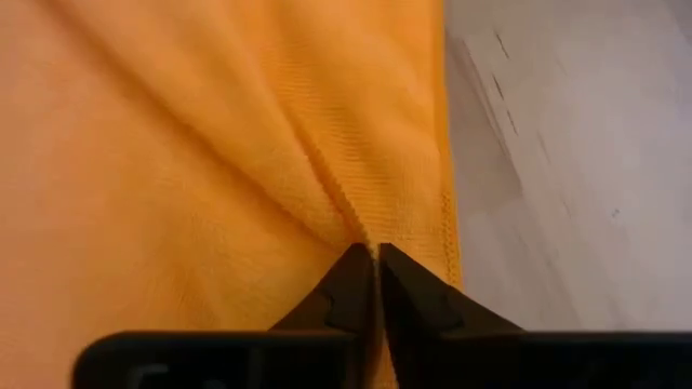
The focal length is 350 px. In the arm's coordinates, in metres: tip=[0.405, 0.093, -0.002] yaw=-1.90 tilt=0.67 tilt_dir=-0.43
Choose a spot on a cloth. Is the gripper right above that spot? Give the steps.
Cloth: pixel (224, 146)
Going straight down, the gripper lands at: (373, 260)
Offset right in the image ≈ -0.050 m
Offset up in the image ≈ 0.035 m
Image right, in the arm's axes = (cos(yaw), sin(yaw)) = (cos(-1.90), sin(-1.90)) = (-0.323, -0.946)
Image up, in the arm's axes = (-sin(yaw), cos(yaw)) = (0.946, -0.323)
Move = offset right × image right + offset up × image up = -0.050 × (-0.323, -0.946) + 0.035 × (0.946, -0.323) = (0.049, 0.036) m
New position = tip + move = (0.405, 0.093) + (0.049, 0.036) = (0.454, 0.129) m
Length of the move = √(0.049² + 0.036²) = 0.061 m
Lined up (within 0.02 m)? 0.061 ≥ 0.02, so no
